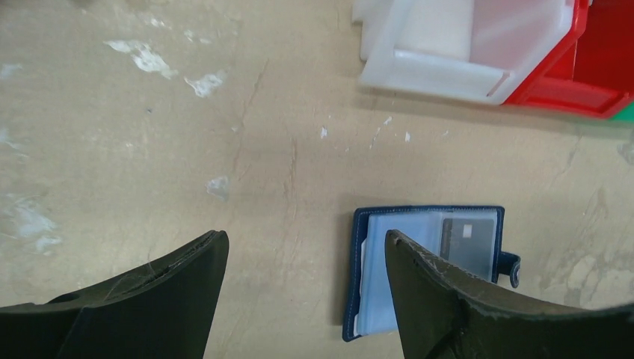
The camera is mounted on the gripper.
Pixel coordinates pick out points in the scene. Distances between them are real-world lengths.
- Distance (the spot at pixel (117, 265), the spot at pixel (438, 156)): 0.25 meters.
- the spot at pixel (531, 304) / the spot at pixel (183, 108) distance: 0.21 meters.
- the spot at pixel (103, 302) depth estimate: 0.07 meters.
- the spot at pixel (117, 265) camera range: 0.21 meters.
- range to the spot at pixel (438, 156): 0.27 meters.
- how much farther the spot at pixel (183, 108) is than the spot at pixel (531, 304): 0.14 meters.
- the spot at pixel (103, 302)–the spot at pixel (2, 210) distance: 0.19 meters.
- sensor-to-spot at pixel (2, 210) distance: 0.19 meters.
